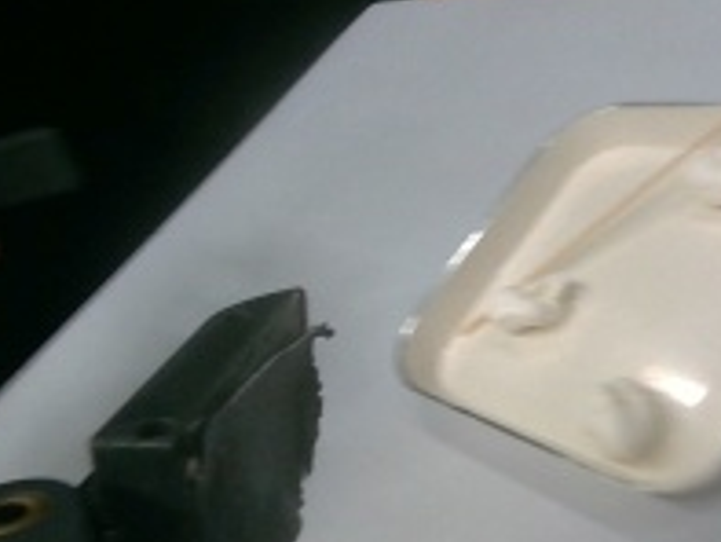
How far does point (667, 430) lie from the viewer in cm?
23.0

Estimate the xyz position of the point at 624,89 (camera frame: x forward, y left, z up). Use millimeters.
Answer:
(367, -125, 86)

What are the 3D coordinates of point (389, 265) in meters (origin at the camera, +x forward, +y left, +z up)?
(0.390, -0.015, 0.003)

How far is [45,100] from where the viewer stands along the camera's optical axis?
1.088 m

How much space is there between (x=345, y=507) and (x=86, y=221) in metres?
0.914

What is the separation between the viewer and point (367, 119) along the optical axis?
0.520m

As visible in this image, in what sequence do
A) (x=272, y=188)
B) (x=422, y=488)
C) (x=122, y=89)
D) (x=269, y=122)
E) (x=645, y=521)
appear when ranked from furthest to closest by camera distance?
(x=122, y=89) > (x=269, y=122) > (x=272, y=188) > (x=422, y=488) > (x=645, y=521)

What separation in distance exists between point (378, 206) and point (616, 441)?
0.230m

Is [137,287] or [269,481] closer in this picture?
[269,481]

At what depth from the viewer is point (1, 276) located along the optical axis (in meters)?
1.103

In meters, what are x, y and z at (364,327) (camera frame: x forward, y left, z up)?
(0.369, -0.003, -0.026)

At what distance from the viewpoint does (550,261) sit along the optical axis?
0.315m

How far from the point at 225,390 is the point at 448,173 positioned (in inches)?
13.70

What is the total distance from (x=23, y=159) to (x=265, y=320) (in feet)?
0.755

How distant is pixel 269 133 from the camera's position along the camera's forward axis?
1.988 ft

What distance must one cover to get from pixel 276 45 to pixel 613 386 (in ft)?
3.378

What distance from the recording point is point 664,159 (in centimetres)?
31.3

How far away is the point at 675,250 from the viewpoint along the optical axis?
0.277 metres

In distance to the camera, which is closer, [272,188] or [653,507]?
[653,507]

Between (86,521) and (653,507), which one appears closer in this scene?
(86,521)

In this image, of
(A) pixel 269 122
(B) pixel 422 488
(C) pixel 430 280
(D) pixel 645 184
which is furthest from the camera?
(A) pixel 269 122

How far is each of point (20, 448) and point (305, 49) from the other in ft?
2.735

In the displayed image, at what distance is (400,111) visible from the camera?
497 mm
